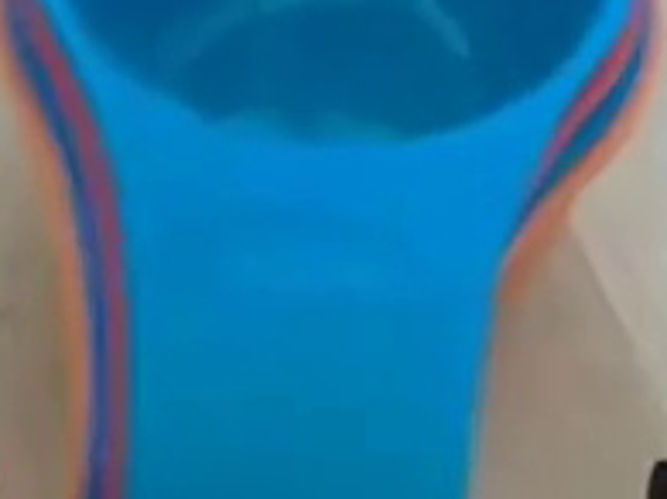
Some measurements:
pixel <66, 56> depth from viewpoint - 115 mm
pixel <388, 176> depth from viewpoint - 112 mm
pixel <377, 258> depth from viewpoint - 108 mm
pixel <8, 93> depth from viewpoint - 193 mm
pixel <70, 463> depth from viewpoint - 158 mm
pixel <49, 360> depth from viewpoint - 166 mm
